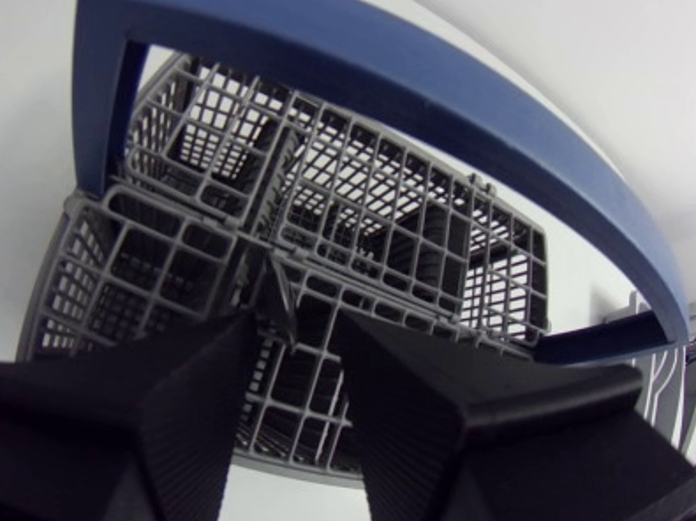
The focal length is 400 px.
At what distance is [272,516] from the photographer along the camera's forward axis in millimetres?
220

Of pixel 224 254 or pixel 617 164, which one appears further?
pixel 617 164

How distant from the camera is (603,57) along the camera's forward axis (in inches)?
17.13

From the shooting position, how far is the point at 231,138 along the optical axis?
0.451 ft

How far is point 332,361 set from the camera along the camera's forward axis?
0.454 feet

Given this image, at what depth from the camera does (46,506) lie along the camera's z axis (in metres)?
0.03

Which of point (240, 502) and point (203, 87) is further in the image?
point (240, 502)

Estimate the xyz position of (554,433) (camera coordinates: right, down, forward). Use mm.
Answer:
(29, 25, 47)

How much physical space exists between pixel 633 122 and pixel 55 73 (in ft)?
2.56

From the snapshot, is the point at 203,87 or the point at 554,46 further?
the point at 554,46

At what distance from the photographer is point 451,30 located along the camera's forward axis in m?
0.44

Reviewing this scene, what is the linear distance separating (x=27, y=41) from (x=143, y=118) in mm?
223

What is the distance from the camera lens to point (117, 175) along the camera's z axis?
0.337 ft

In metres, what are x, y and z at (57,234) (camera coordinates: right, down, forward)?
(-0.089, -0.006, 0.099)

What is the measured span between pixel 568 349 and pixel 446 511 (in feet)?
0.49

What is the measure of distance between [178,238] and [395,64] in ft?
0.29

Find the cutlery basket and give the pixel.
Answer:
(385,247)

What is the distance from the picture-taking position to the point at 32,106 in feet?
0.64
